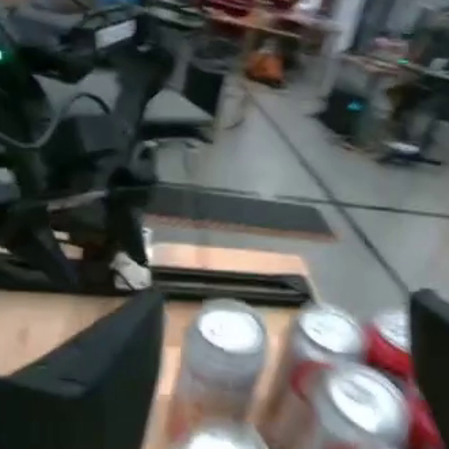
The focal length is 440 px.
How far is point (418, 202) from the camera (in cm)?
376.6
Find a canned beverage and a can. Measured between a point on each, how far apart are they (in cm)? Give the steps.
Canned beverage: pixel (225, 335), depth ≈ 31.1 cm
Can: pixel (358, 400), depth ≈ 28.5 cm
Difference across the image ≈ 9.5 cm
Depth difference = 31.1 − 28.5 = 2.6 cm
Total distance = √(difference across the image² + depth difference²) = √(9.5² + 2.6²) = 9.8 cm
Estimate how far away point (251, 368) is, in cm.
30.7
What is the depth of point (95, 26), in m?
0.502
